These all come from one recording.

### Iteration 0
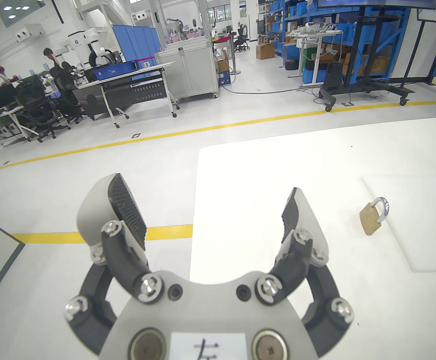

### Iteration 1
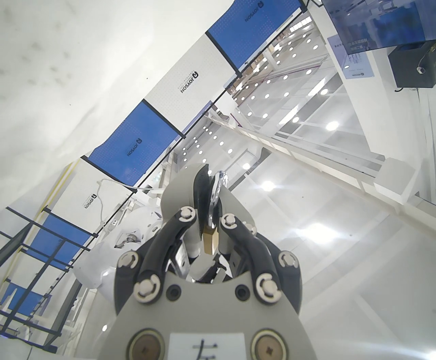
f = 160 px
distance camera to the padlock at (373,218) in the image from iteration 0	0.8 ft
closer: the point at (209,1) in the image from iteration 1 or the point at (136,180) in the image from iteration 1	The point at (209,1) in the image from iteration 1
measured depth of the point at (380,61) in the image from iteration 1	7.1 ft
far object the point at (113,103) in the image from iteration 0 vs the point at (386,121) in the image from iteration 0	The point at (113,103) in the image from iteration 0
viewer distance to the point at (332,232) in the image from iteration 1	19.4 ft
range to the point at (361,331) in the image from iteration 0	0.6 ft
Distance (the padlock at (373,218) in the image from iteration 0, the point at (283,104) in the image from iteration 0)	8.2 ft
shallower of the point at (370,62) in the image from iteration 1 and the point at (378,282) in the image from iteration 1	The point at (370,62) in the image from iteration 1
